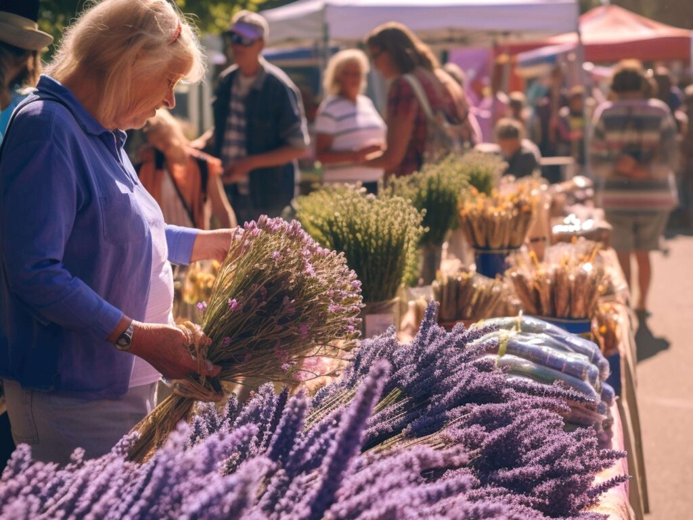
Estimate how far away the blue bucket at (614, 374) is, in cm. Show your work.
Opposite edges: (614, 352), (616, 396)
True size ≈ 14.1 cm
Size in pixels = √((616 − 614)² + (396 − 352)²) = 44 px
Focal length ≈ 910 px
Distance = focal length × true size / size in pixels = 910 × 14.1 / 44 = 291.6 cm
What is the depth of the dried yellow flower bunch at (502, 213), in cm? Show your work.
Opposite edges: (458, 215), (533, 215)
True size ≈ 31.1 cm
Size in pixels = 533 − 458 = 75 px
Distance = focal length × true size / size in pixels = 910 × 31.1 / 75 = 377.3 cm
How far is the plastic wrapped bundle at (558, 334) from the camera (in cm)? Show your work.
Opposite edges: (486, 319), (608, 373)
True size ≈ 34.3 cm
Size in pixels = √((608 − 486)² + (373 − 319)²) = 133 px
Distance = focal length × true size / size in pixels = 910 × 34.3 / 133 = 234.7 cm
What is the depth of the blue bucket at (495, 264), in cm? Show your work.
Opposite edges: (474, 252), (511, 252)
True size ≈ 15.5 cm
Size in pixels = 511 − 474 = 37 px
Distance = focal length × true size / size in pixels = 910 × 15.5 / 37 = 381.2 cm
